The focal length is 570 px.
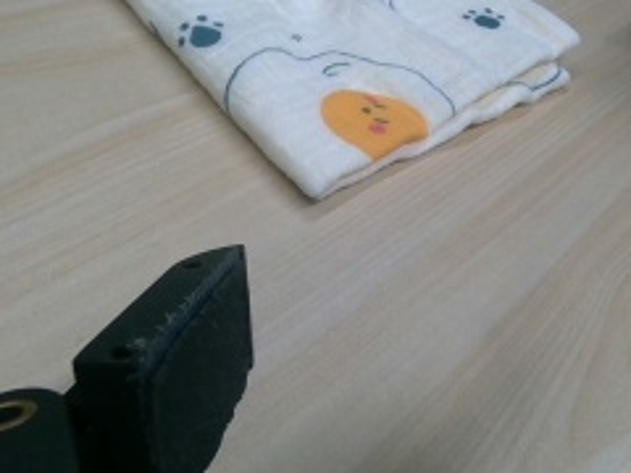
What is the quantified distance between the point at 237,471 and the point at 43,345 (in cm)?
5.2

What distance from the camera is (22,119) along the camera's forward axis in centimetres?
17.8

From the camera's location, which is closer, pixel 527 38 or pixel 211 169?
pixel 211 169

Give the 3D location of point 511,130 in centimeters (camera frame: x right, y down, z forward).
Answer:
(7.6, -4.1, 21.1)

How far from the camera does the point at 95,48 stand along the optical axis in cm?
20.3

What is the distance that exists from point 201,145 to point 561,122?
14.1cm

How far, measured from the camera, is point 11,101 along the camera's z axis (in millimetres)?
182

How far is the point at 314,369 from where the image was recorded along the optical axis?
0.458 feet

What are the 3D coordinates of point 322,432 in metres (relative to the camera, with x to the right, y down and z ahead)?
(0.002, 0.045, 0.130)

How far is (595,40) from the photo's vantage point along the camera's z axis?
0.881ft

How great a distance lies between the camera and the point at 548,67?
228 millimetres

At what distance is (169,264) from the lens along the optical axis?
153 mm

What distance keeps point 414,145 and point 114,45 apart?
0.107 meters

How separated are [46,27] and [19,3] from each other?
1.5 cm

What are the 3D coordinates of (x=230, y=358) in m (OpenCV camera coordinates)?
(-0.012, 0.019, 0.089)

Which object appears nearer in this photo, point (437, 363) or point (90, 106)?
point (437, 363)

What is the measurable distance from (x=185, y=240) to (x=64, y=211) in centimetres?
3.1

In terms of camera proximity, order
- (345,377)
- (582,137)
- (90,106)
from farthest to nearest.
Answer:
(582,137) > (90,106) > (345,377)

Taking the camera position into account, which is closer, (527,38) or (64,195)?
(64,195)

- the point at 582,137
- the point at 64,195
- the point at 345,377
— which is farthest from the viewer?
the point at 582,137

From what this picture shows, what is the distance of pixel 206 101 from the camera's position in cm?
19.4

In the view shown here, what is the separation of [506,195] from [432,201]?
0.093 feet

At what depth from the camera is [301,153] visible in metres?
0.172
